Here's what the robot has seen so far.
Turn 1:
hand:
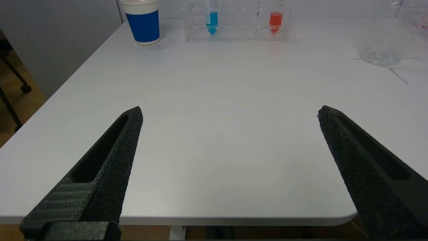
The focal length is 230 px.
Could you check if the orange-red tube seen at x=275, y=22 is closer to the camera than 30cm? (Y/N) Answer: N
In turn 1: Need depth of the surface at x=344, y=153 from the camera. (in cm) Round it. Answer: 9cm
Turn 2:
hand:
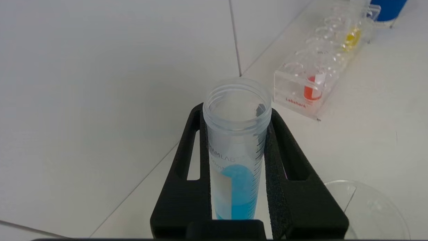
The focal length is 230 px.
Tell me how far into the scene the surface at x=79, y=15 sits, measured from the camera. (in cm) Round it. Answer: 21cm
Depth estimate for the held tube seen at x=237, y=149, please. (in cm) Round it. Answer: 11cm
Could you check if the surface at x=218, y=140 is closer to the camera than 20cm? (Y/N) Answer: Y
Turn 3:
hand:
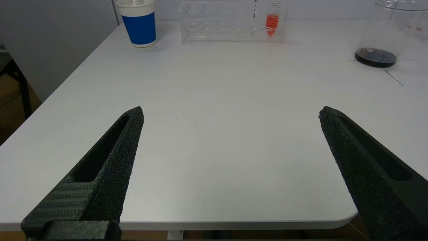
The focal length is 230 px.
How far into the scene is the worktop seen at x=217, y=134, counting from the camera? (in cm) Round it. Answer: 30cm
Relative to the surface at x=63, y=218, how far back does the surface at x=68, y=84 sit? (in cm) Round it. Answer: 34cm
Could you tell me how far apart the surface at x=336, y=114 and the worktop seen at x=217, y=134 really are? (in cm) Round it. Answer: 20cm
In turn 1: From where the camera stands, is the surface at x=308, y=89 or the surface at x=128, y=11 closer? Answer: The surface at x=308, y=89
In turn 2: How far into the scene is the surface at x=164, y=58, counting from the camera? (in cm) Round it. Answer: 31cm
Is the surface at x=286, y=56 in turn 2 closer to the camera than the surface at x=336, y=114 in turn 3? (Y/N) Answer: N
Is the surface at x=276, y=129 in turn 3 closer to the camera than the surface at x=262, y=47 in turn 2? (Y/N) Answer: Y
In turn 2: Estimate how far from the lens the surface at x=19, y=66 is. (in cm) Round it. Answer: 19cm
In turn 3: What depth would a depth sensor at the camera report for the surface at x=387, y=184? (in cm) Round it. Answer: 7cm
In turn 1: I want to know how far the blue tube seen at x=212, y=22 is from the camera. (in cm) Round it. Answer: 52cm
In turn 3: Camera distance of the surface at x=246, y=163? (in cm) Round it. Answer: 26cm
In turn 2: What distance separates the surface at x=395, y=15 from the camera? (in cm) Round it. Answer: 50cm
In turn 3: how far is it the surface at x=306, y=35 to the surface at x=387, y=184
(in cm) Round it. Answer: 57cm
